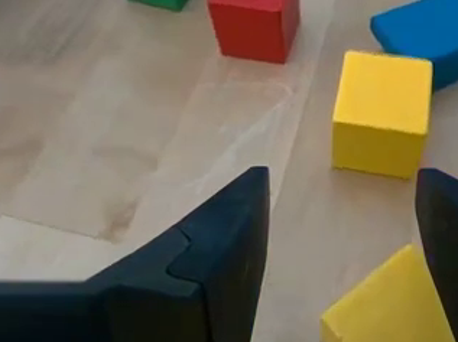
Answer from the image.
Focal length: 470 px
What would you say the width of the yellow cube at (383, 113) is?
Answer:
about 3.0 centimeters
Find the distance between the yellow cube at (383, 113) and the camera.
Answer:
about 14.7 centimeters
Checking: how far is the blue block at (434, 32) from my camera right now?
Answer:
about 17.6 centimeters
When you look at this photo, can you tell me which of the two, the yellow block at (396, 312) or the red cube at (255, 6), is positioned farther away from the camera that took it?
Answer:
the red cube
